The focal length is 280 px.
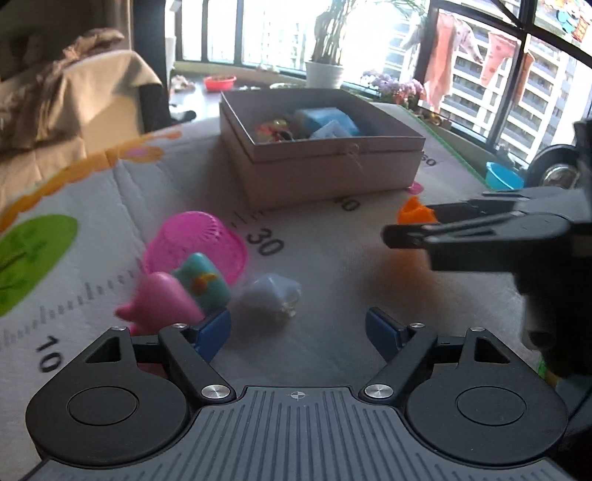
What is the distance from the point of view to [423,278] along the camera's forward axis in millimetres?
214

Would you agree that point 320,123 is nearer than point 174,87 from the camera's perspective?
Yes

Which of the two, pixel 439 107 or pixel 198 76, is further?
pixel 198 76

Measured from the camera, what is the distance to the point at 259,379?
14.8 cm

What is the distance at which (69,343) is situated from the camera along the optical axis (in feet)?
0.450

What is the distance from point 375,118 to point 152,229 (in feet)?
0.989

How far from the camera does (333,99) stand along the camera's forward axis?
1.261 ft

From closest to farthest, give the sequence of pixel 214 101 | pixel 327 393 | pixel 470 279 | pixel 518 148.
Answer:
pixel 327 393 → pixel 470 279 → pixel 518 148 → pixel 214 101

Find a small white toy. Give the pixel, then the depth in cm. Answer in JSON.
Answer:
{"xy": [270, 298], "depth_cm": 16.2}

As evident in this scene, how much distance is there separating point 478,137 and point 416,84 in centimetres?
60.3

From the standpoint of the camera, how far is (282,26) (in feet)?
6.754

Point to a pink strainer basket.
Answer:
(194, 248)

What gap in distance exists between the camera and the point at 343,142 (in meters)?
0.233

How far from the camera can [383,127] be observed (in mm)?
324

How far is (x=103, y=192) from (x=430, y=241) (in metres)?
0.322

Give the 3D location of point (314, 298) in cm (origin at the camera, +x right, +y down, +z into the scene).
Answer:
(1.3, 3.8, 19.3)

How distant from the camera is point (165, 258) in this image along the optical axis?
6.59 inches

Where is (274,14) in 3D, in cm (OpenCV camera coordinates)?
(-21.5, -224.5, 200.8)

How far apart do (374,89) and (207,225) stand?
75.56 inches
